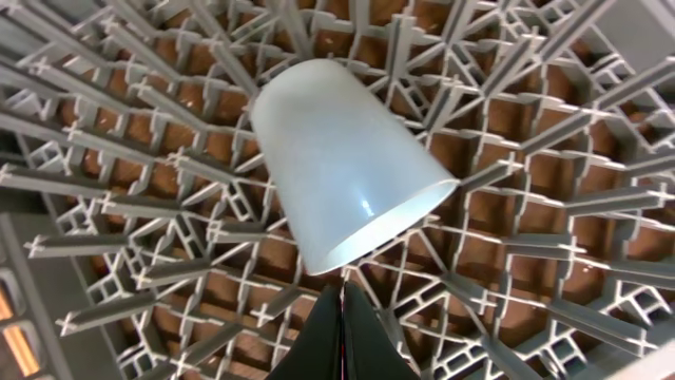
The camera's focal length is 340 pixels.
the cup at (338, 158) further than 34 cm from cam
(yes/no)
No
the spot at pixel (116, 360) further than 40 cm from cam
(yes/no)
No
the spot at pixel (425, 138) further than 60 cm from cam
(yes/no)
No
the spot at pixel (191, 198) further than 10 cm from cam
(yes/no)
Yes
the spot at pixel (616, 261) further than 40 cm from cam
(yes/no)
No
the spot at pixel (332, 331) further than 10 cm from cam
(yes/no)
No
